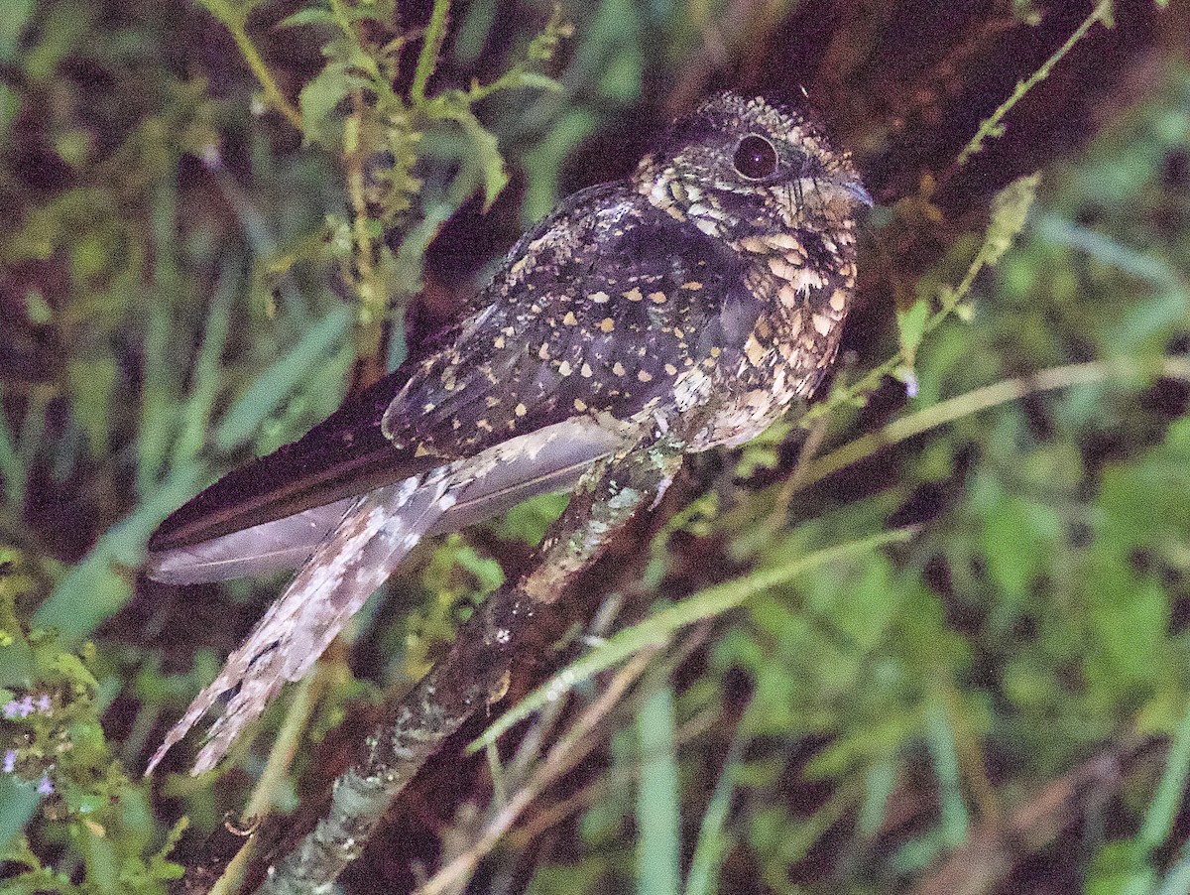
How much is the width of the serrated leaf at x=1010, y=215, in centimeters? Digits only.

0.9

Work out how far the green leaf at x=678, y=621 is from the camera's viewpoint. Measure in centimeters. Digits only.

26.4

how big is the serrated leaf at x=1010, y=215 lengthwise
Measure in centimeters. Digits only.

2.5

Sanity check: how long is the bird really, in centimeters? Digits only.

20.4

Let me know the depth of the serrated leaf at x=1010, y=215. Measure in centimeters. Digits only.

25.7

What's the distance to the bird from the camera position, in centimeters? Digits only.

23.1

